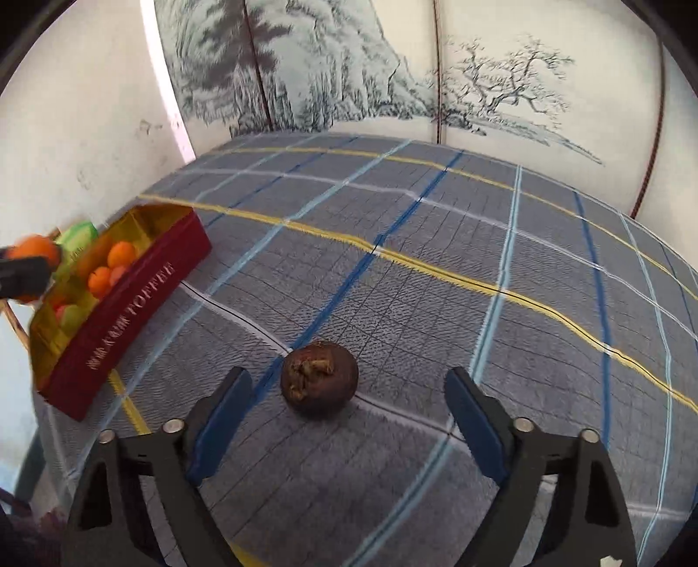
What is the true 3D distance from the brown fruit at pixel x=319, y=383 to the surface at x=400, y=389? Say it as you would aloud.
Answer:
Five centimetres
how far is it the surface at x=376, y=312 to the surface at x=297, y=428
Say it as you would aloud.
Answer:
Nine centimetres
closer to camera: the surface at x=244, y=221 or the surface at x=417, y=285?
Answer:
The surface at x=417, y=285
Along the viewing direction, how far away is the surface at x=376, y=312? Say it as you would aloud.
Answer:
Eighteen centimetres
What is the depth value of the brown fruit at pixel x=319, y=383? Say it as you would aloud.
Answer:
Twelve centimetres
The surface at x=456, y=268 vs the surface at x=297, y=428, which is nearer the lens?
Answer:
The surface at x=297, y=428
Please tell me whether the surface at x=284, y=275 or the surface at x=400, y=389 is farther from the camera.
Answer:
The surface at x=284, y=275
